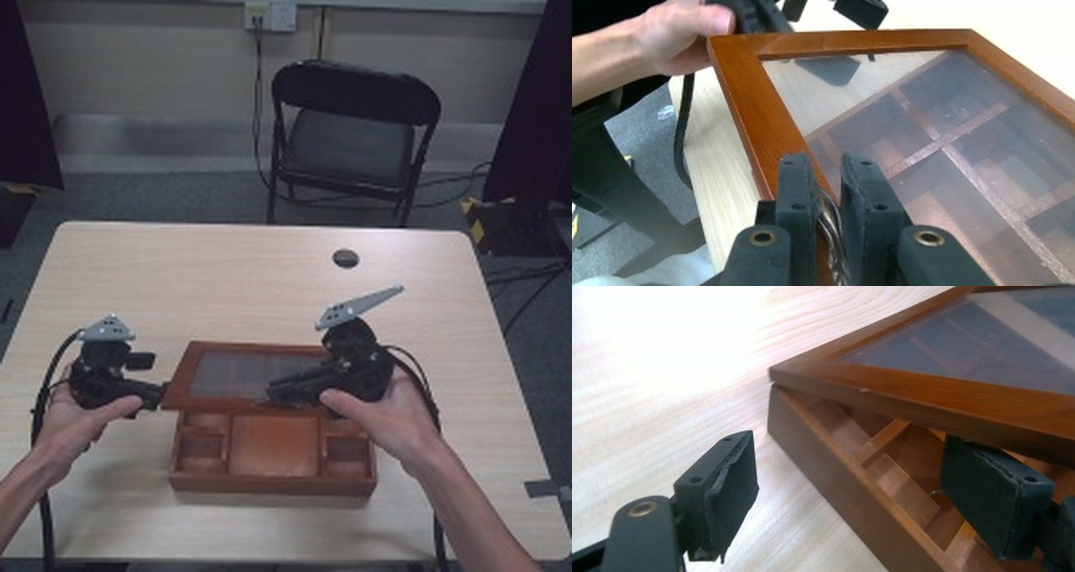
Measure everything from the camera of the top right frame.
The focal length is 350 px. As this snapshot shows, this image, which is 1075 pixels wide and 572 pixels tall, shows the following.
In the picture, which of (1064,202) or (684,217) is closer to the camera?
(1064,202)

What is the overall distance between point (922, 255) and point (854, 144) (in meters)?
0.11

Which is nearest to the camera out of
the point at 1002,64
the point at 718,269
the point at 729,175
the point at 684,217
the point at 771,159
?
the point at 771,159

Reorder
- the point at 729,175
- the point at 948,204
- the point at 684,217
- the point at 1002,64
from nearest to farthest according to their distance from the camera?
the point at 948,204
the point at 1002,64
the point at 729,175
the point at 684,217

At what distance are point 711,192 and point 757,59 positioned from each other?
0.647ft

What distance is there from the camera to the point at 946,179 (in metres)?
0.18

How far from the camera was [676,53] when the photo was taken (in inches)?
10.86

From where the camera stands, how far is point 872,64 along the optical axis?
23.0 cm

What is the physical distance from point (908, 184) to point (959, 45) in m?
0.15

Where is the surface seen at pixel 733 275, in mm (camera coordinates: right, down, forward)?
(-16, 23, 58)

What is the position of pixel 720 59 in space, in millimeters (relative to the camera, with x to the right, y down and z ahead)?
(-58, -47, 194)

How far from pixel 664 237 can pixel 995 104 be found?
0.54 m

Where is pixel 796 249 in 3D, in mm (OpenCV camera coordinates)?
(-6, 24, 78)

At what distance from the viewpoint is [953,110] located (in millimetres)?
219

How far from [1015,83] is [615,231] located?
1560 millimetres

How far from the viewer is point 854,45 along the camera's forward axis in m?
0.24

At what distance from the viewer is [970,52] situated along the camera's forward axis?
0.899ft

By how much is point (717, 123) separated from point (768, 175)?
296 millimetres

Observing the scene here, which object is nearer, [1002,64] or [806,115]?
[806,115]

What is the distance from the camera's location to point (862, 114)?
7.69 inches

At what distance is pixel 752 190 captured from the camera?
335 mm

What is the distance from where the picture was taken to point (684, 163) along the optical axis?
0.41 m
